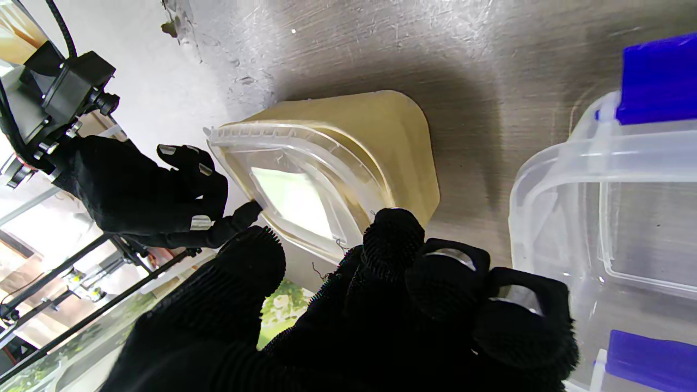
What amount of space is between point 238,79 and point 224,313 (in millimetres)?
234

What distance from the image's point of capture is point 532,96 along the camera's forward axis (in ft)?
0.425

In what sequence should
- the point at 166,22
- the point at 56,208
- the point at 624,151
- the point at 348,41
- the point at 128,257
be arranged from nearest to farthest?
the point at 624,151 < the point at 348,41 < the point at 166,22 < the point at 128,257 < the point at 56,208

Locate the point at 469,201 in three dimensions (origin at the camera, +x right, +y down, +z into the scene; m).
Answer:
(0.082, -0.004, 0.189)

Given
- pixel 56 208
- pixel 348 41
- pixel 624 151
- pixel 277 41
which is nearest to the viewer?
pixel 624 151

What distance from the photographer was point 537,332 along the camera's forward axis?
75 millimetres

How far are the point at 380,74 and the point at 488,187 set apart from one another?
9.0 centimetres

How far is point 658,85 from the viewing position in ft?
0.262

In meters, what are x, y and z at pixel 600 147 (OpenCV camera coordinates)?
(0.065, -0.015, 0.074)

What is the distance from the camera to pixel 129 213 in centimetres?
22.4

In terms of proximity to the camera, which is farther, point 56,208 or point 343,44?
point 56,208

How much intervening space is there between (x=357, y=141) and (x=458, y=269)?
0.079 meters

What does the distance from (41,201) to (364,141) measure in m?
2.891

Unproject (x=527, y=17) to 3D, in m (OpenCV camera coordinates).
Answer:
(0.072, -0.073, 0.114)

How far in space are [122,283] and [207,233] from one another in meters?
2.295

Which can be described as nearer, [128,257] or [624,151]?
[624,151]

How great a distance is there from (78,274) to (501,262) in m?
2.415

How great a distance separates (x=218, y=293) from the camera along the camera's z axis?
88 mm

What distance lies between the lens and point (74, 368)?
63.2cm

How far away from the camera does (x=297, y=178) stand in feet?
0.638

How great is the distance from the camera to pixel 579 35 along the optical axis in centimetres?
10.7

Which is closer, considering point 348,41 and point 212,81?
point 348,41

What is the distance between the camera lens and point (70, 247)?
224.6 cm
